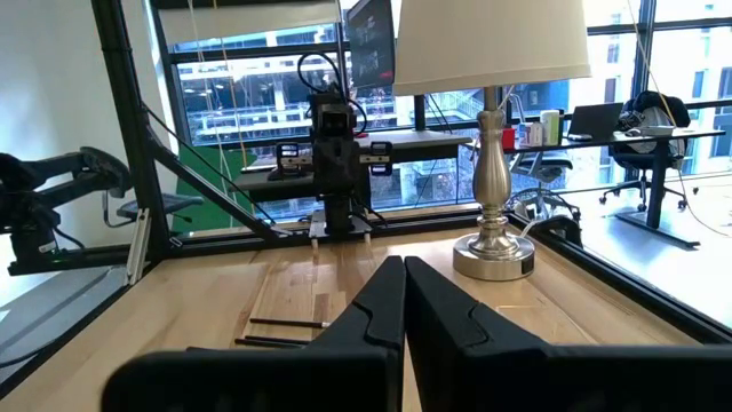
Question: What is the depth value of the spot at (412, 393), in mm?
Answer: Approximately 346 mm.

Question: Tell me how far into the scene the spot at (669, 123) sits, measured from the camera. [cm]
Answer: Close to 274.2 cm.

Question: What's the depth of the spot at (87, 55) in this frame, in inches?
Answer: Roughly 117.1 in.

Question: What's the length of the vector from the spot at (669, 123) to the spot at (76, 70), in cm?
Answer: That's roughly 458.6 cm.

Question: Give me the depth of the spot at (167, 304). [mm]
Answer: Its depth is about 554 mm.

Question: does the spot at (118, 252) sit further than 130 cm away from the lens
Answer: no

